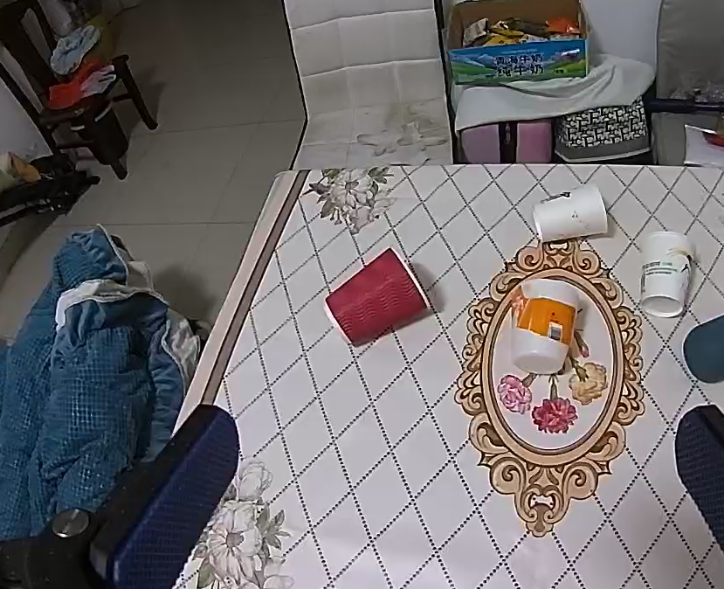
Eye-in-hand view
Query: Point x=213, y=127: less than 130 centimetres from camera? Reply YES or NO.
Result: NO.
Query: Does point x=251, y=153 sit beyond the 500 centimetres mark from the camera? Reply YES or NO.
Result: NO.
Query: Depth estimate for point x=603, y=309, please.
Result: Judging by eye, point x=603, y=309 is 60.0 centimetres from the camera.
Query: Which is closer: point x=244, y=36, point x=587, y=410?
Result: Looking at point x=244, y=36 and point x=587, y=410, what sits nearer the lens is point x=587, y=410.
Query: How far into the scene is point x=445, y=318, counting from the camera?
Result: The estimated depth of point x=445, y=318 from the camera is 64.9 centimetres.
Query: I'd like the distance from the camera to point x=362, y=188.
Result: Seen from the camera, point x=362, y=188 lies at a depth of 81.8 centimetres.
